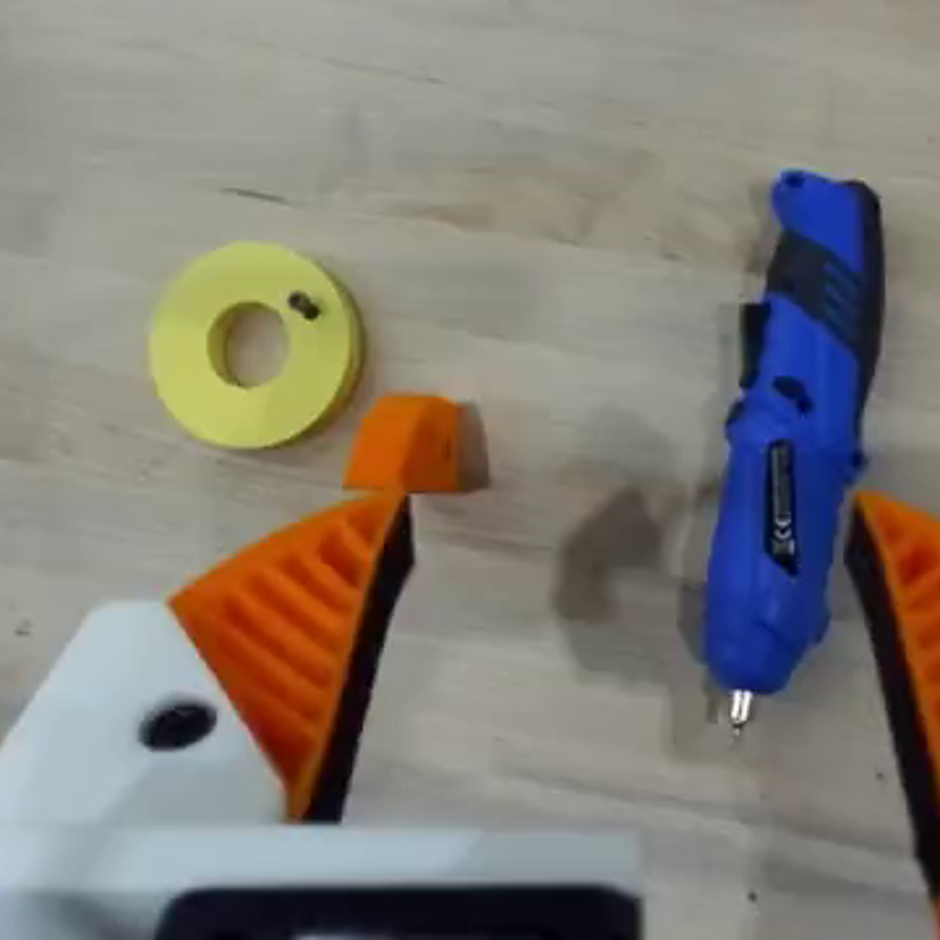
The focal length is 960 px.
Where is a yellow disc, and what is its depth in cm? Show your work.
Pixel: (254, 272)
Endpoints: (164, 404), (340, 286)
Apparent span = sqrt((340 - 164)^2 + (404 - 286)^2) = 212 px
True span: about 9.1 cm
Depth = focal length * true span / apparent span = 960 * 9.1 / 212 = 41.2 cm
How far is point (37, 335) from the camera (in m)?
0.433
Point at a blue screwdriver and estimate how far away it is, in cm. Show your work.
Pixel: (810, 330)
Endpoints: (760, 693), (831, 181)
Apparent span = sqrt((831 - 760)^2 + (693 - 181)^2) = 517 px
True span: about 19.8 cm
Depth = focal length * true span / apparent span = 960 * 19.8 / 517 = 36.8 cm
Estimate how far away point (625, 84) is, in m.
0.416
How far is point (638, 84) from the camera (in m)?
0.416
